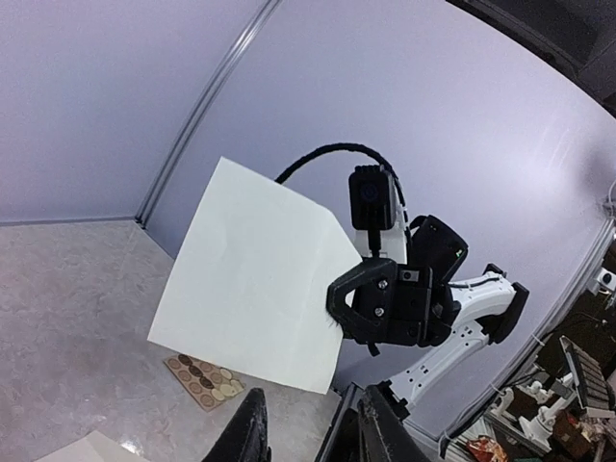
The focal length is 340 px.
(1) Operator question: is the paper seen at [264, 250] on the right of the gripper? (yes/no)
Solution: No
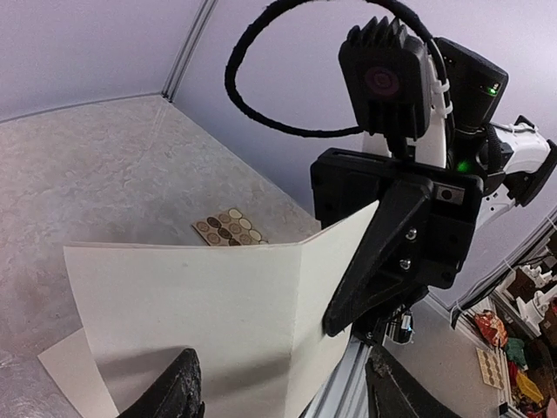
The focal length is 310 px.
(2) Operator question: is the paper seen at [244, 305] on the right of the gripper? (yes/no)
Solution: No
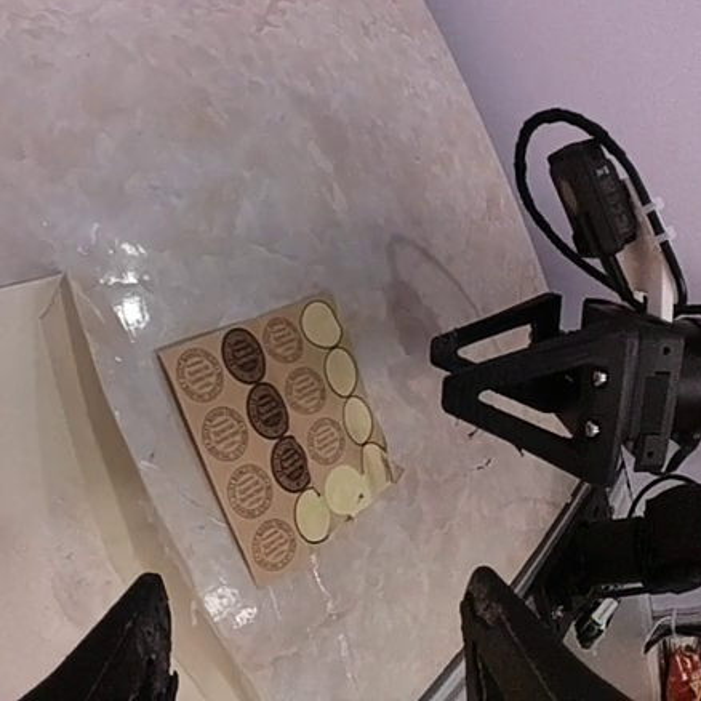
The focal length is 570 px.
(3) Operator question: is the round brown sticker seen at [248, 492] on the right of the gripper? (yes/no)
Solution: No
